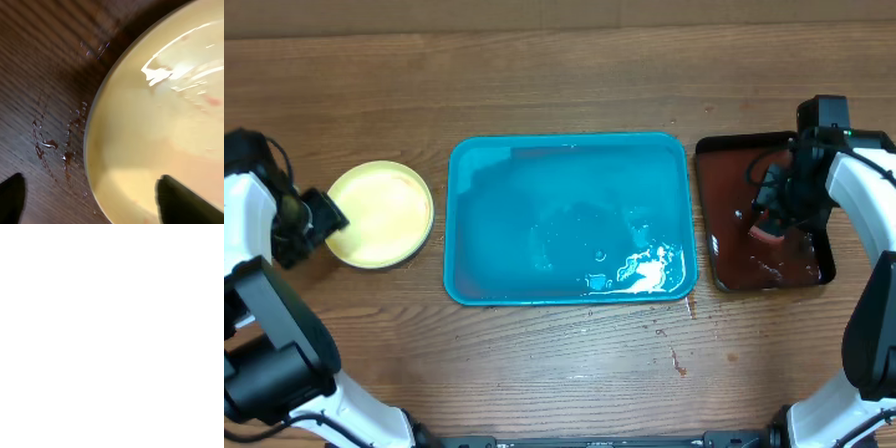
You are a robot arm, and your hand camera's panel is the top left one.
> Determine if the end effector, advanced 3 centimeters along its pointing direction, would still be short of the plate at (141,137). Yes or no?
Yes
> How far across, left or right, is the plate at (141,137) from the jaws? Reply in plain English.
For the plate at (141,137): 3.4 centimeters right.
